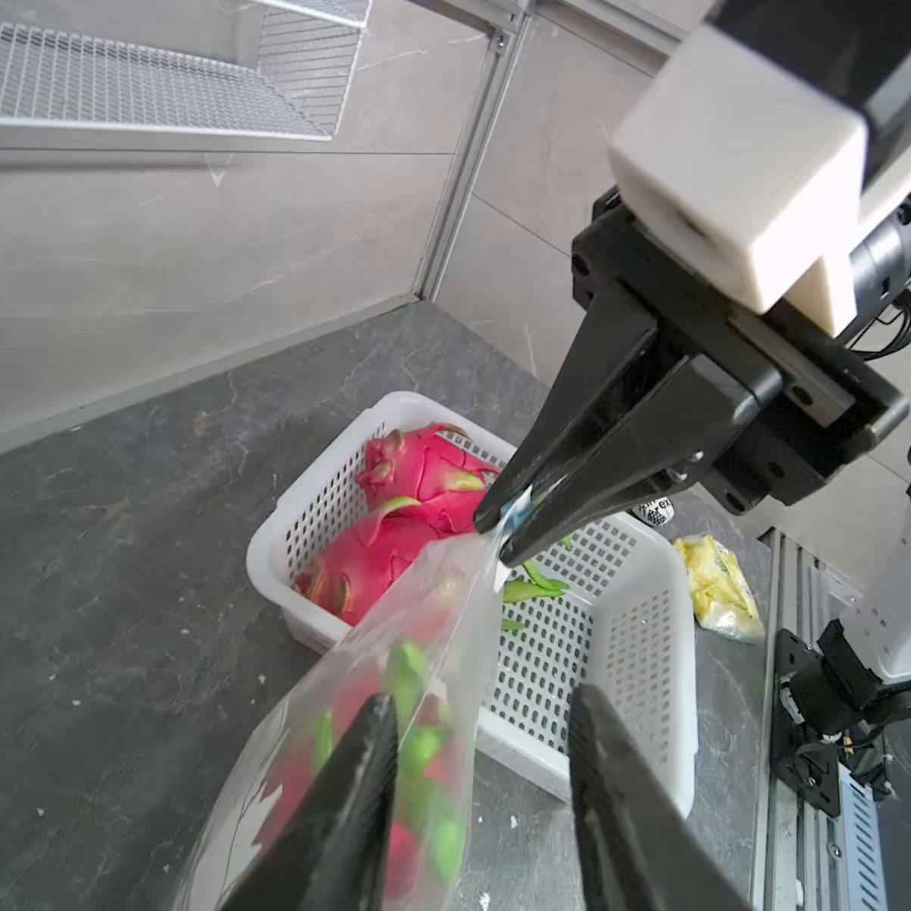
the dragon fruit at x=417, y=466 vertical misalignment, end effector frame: down: 13.6 centimeters
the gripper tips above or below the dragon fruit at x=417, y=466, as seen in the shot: below
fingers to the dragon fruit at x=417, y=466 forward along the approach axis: 32.5 centimeters
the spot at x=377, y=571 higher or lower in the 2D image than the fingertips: higher
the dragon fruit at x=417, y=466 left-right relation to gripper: left
